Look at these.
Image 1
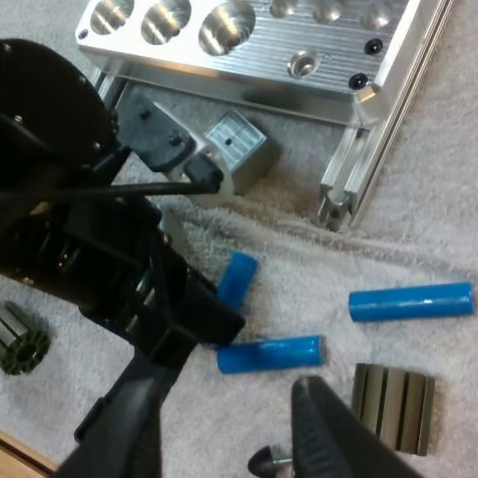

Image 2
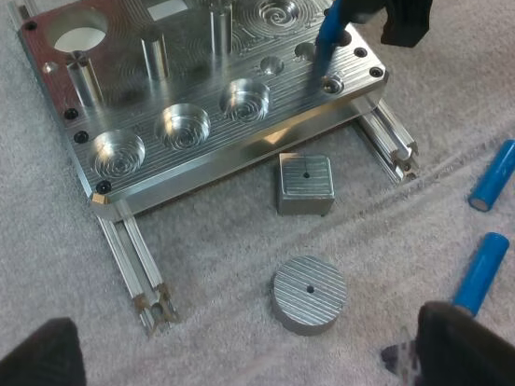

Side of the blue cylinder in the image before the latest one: right.
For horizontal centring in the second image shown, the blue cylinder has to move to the left.
